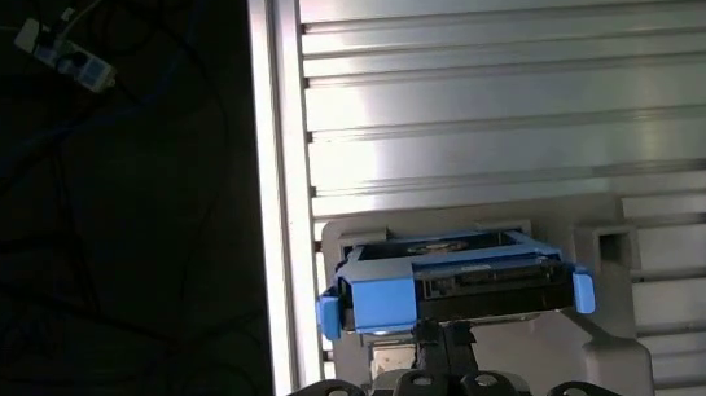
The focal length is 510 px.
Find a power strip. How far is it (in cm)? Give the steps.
Pixel: (66, 58)
Edge pixels: (21, 31), (112, 85)
Apparent size = sqrt((112 - 21)^2 + (85 - 31)^2) = 106 px
Real size ≈ 22.8 cm
Distance = focal length * real size / apparent size = 510 * 22.8 / 106 = 109.7 cm
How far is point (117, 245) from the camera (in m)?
1.145
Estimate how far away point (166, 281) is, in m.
1.149
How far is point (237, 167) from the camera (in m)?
1.160
